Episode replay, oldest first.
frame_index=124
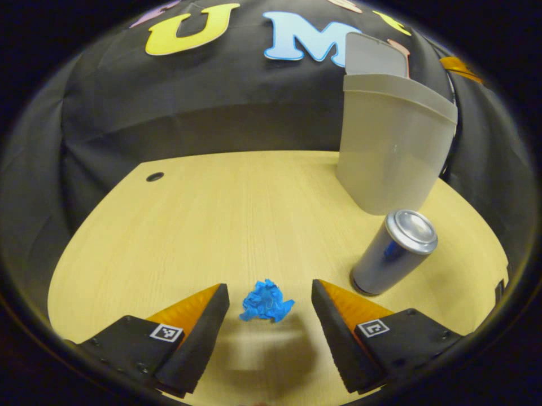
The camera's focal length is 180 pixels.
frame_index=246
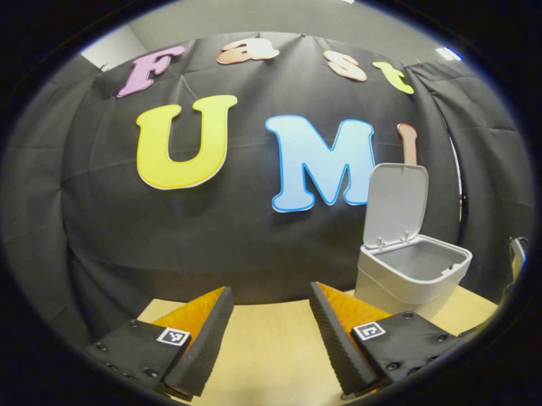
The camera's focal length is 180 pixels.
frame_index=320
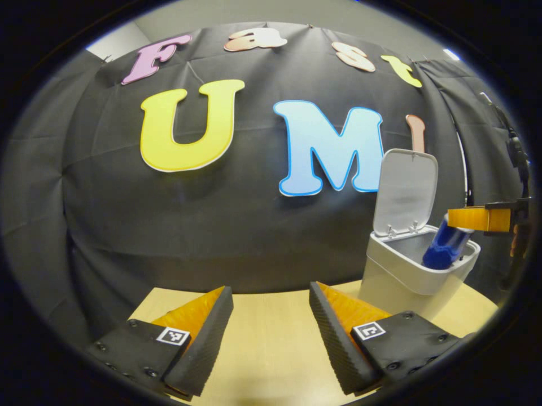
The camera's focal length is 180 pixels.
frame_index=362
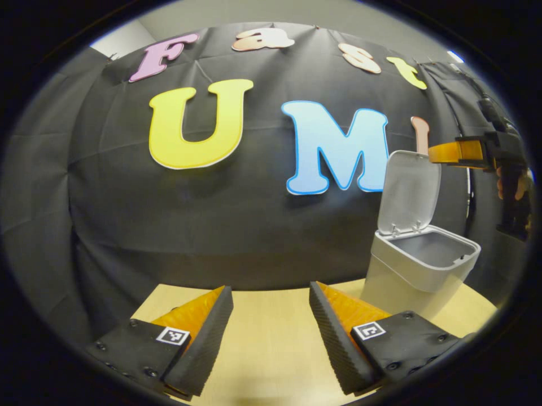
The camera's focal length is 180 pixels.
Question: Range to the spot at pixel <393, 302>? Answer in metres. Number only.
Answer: 0.23

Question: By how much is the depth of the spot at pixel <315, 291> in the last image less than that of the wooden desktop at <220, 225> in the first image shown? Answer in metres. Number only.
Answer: 0.17

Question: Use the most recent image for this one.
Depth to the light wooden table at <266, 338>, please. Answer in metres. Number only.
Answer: 0.33

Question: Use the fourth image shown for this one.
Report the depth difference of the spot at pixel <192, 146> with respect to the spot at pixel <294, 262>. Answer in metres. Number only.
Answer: -0.08

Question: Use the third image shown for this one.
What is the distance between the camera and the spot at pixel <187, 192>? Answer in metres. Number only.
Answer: 0.46

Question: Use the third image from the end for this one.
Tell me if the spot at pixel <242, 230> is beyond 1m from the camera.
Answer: No.

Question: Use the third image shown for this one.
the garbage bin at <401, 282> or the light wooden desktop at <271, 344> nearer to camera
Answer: garbage bin

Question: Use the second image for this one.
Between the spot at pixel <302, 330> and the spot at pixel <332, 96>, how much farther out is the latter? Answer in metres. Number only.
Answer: 0.08

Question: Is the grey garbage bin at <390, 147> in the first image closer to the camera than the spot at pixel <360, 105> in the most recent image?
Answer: Yes.

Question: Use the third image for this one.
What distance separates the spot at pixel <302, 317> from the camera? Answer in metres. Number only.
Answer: 0.41

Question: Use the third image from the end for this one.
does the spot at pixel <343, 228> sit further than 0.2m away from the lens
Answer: Yes.

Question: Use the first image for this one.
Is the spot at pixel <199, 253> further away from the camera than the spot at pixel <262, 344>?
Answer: Yes.

